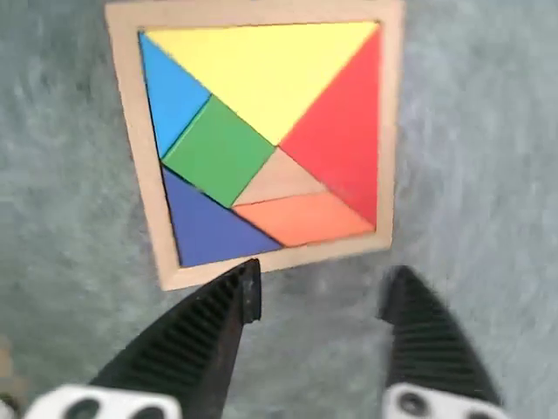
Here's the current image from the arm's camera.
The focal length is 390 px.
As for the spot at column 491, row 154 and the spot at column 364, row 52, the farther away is the spot at column 491, row 154.
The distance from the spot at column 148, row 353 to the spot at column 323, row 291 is 15 centimetres.
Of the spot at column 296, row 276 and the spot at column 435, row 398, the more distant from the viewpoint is the spot at column 296, row 276.
